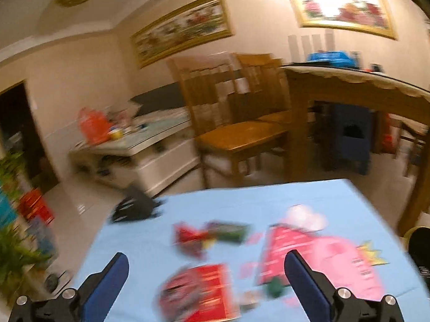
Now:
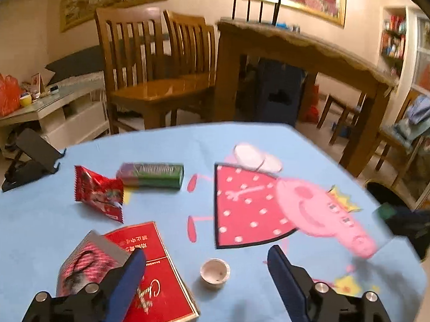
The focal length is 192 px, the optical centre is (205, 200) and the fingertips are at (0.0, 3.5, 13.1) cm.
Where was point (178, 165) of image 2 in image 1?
[245, 225]
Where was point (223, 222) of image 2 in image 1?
[267, 268]
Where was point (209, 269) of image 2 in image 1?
[245, 296]
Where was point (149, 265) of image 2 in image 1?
[215, 288]
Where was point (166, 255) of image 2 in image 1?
[227, 284]
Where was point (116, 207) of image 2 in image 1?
[200, 252]
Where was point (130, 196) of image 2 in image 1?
[210, 245]
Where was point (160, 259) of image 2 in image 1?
[223, 285]
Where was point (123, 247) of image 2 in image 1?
[202, 277]
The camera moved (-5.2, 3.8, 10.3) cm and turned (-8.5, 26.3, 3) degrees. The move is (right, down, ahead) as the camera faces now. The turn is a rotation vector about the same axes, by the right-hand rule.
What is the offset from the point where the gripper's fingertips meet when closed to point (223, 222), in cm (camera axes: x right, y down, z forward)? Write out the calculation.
Same point in image 1: (267, 268)
Lens distortion: too large to triangulate
Depth ≈ 19.3 cm
Right of the camera = (x - centre x) · depth / focal length = (223 - 205) · 19.3 / 192 = 1.8 cm
Down from the camera = (y - centre y) · depth / focal length = (222 - 200) · 19.3 / 192 = 2.2 cm
Offset = (right, down, depth) - fingertips = (1.8, 2.2, 19.3) - (0.0, 3.5, 13.1) = (1.8, -1.3, 6.2) cm
Would closing now pinch that exact spot? no
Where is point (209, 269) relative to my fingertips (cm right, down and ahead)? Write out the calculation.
Same point in image 1: (245, 296)
Lens distortion: too large to triangulate
Depth ≈ 14.7 cm
Right of the camera ≈ 0.4 cm
Down from the camera ≈ 5.6 cm
Offset = (right, down, depth) - fingertips = (0.4, 5.6, 14.7) - (0.0, 3.5, 13.1) = (0.4, 2.1, 1.6) cm
Would closing now pinch that exact spot? no
